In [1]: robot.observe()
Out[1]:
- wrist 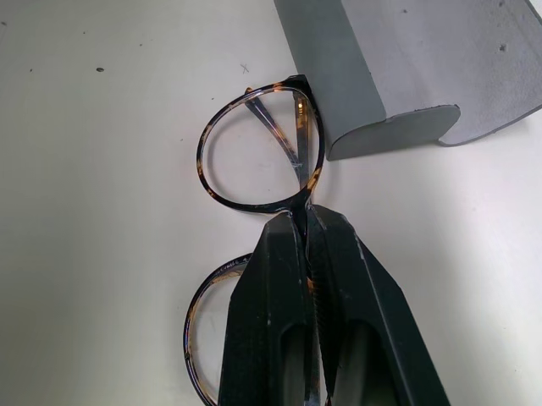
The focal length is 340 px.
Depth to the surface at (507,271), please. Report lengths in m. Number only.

0.132

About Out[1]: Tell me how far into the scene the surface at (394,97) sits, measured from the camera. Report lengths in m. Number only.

0.131

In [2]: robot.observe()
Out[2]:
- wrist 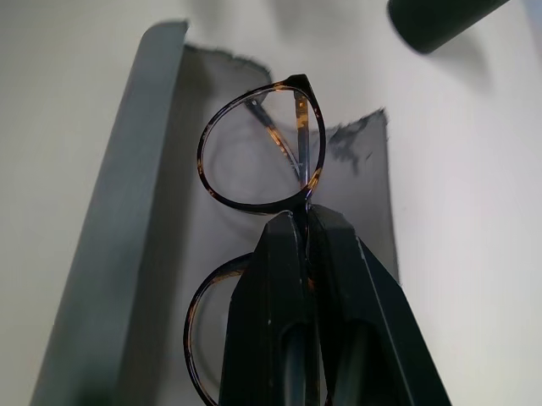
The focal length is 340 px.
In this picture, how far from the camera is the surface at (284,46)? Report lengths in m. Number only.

0.199

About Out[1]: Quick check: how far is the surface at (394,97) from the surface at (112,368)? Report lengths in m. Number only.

0.138

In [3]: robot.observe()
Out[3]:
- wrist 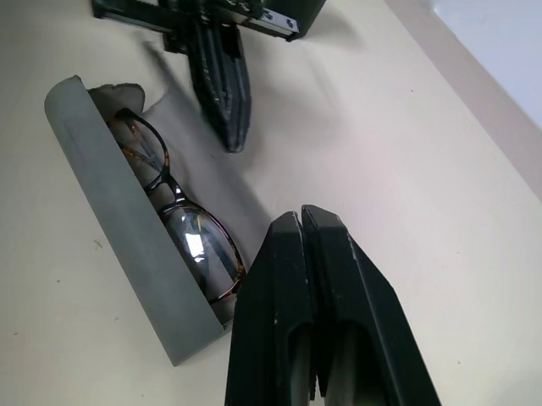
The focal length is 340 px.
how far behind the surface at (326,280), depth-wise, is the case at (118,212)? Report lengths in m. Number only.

0.080

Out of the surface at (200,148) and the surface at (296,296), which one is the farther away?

surface at (200,148)

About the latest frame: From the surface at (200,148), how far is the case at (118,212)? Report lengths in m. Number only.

0.087

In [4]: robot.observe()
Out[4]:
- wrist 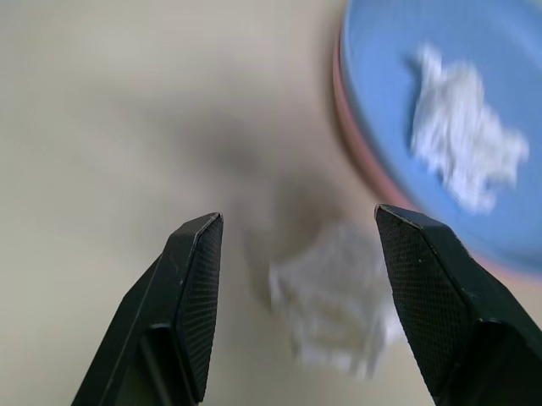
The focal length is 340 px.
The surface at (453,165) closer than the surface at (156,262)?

No

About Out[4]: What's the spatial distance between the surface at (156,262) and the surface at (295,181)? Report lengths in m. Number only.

0.102

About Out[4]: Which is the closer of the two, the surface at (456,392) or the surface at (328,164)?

surface at (456,392)

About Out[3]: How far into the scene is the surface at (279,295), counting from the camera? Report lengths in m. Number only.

0.061

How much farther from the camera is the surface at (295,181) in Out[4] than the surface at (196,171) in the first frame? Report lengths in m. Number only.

0.034

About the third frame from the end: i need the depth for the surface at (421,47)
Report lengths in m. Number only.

0.289

